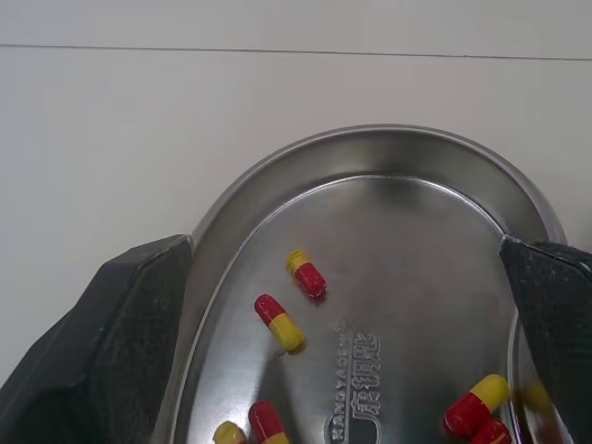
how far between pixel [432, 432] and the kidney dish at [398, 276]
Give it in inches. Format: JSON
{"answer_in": 2.0}

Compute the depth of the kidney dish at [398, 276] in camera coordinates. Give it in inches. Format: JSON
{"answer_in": 6.1}

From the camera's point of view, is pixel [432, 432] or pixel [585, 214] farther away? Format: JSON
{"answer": "pixel [585, 214]"}

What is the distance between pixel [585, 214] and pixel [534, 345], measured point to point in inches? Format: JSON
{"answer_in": 3.9}

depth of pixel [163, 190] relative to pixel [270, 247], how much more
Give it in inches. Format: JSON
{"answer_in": 1.4}

